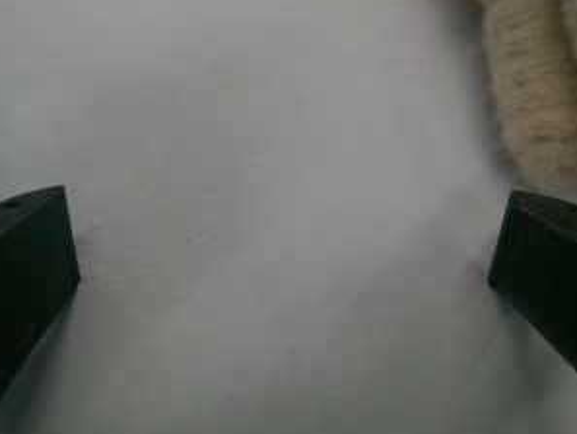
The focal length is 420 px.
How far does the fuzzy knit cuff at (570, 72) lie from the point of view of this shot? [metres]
Roughly 0.101 m

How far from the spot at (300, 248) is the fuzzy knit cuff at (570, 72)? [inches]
Roughly 2.9 in

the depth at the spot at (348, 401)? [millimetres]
Roughly 88 mm

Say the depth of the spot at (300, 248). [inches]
Roughly 3.9 in

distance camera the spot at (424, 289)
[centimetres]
Roughly 9.9 cm

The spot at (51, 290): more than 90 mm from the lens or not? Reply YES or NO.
NO

